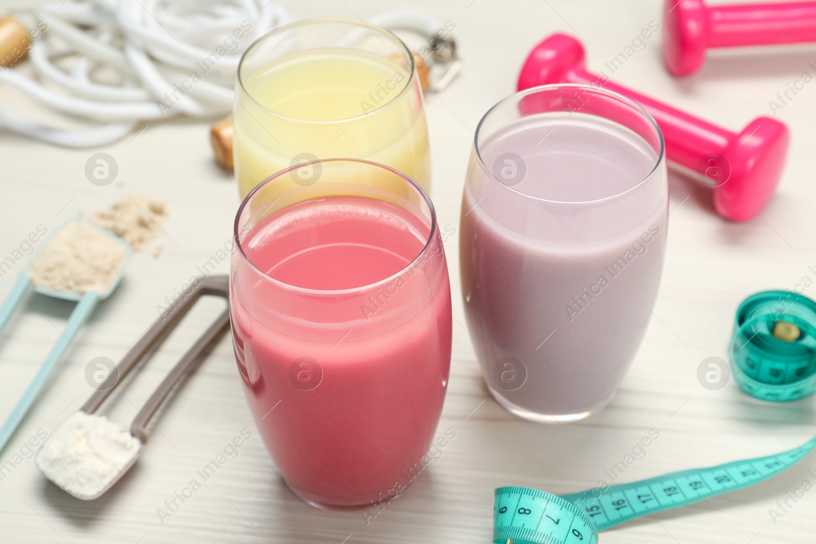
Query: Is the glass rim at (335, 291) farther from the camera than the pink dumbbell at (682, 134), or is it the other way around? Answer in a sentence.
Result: The more distant is the pink dumbbell.
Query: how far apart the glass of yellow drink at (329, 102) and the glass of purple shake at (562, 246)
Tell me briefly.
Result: Approximately 4.6 inches.
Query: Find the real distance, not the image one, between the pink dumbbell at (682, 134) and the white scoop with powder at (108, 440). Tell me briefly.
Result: Approximately 11.5 inches.
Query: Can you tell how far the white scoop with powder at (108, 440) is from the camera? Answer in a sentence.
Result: I'd say 18.3 inches.
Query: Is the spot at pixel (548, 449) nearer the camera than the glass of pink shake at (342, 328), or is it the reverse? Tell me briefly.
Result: Looks like the glass of pink shake at (342, 328).
